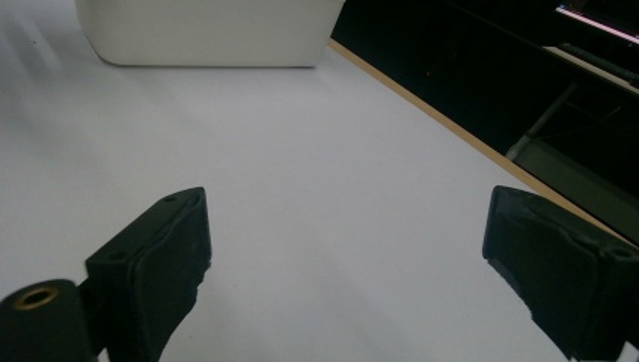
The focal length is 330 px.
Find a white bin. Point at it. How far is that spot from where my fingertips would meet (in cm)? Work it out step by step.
Where the fingertips would meet: pixel (344, 200), depth: about 11.2 cm
White bin: pixel (183, 33), depth: about 30.6 cm
Forward = object depth - fingertip depth = 30.6 - 11.2 = 19.4 cm
Right of the fingertips: about -13.6 cm
Down from the fingertips: about -14.5 cm
Total distance = sqrt(forward^2 + right^2 + down^2) = sqrt(19.4^2 + (-13.6)^2 + (-14.5)^2) = 27.8 cm
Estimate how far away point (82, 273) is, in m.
0.154
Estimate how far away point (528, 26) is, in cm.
154.5
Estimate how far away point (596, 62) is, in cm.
119.6
